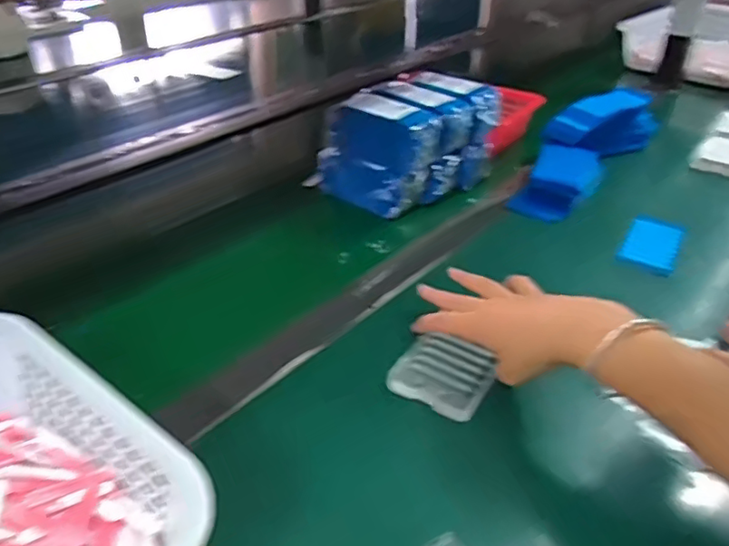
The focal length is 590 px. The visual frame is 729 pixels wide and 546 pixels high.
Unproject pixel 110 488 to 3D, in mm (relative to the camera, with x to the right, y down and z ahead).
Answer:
(-157, 133, 358)

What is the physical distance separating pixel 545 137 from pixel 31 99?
1.104 m

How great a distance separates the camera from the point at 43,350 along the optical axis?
1.284ft

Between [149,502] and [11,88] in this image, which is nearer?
[149,502]

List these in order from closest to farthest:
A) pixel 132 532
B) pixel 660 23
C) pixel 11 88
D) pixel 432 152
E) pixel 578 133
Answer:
pixel 132 532, pixel 432 152, pixel 578 133, pixel 660 23, pixel 11 88

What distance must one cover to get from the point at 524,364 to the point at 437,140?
33.7 centimetres

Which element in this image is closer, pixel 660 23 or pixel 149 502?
pixel 149 502

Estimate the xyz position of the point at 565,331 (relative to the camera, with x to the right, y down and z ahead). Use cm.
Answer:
(13.5, 4.0, 40.9)

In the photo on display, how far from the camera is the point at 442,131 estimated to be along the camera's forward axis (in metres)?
0.687

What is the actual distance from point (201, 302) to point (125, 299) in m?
0.078

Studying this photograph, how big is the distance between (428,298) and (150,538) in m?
0.302

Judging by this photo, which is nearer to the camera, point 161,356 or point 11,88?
point 161,356

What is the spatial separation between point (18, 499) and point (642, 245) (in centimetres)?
62.9

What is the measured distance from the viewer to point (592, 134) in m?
0.834

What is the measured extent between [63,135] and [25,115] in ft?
0.308

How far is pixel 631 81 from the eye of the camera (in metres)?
1.137

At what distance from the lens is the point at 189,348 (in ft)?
2.048

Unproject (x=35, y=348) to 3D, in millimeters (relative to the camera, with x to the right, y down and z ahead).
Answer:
(-225, 52, 395)

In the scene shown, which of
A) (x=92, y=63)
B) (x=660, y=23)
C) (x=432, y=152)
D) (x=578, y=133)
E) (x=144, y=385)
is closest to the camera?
(x=144, y=385)

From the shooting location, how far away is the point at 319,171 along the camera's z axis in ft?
2.471

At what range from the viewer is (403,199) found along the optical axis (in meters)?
0.703

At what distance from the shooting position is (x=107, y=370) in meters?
0.587

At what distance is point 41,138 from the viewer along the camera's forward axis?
1.321m
